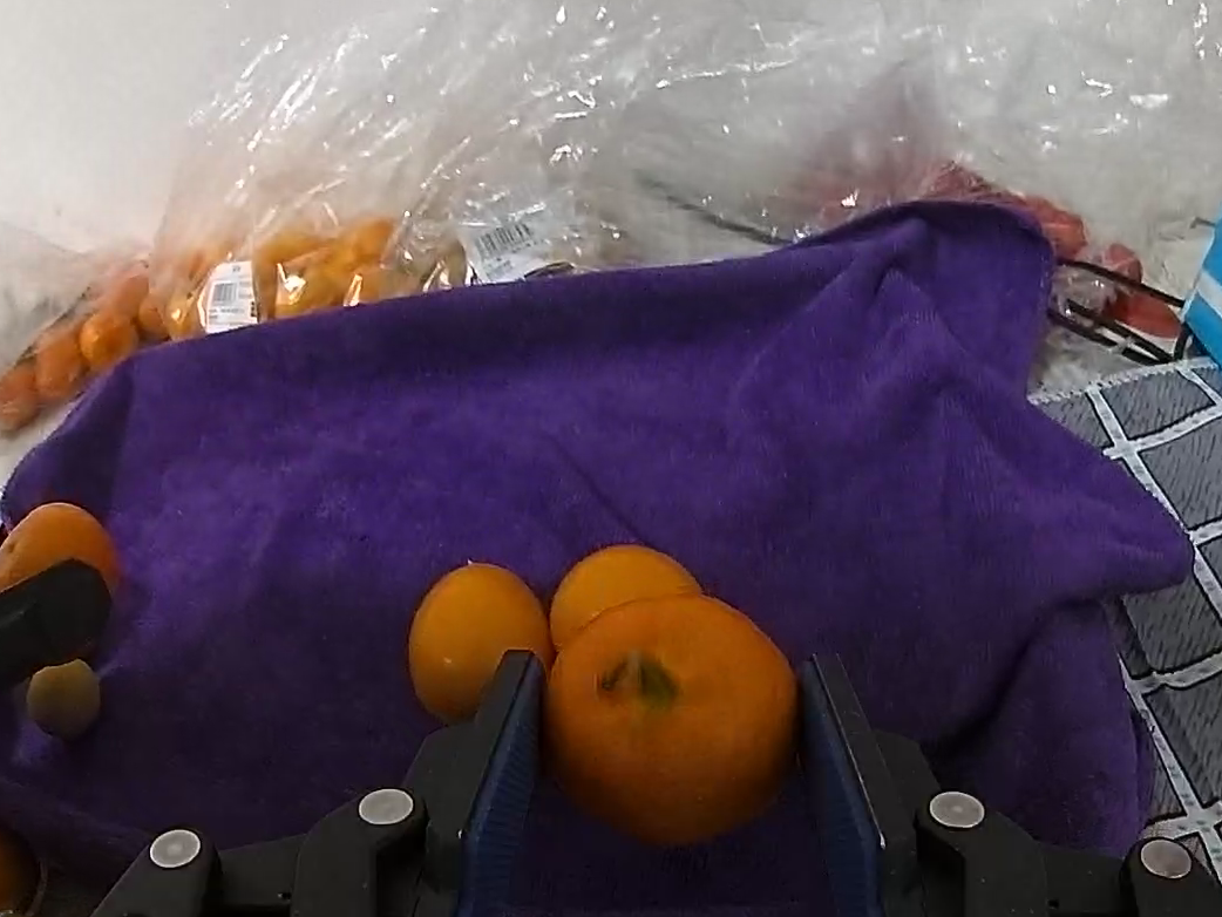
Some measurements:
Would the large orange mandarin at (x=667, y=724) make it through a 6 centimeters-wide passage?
yes
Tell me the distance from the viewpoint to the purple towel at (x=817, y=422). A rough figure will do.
Approximately 20 centimeters.
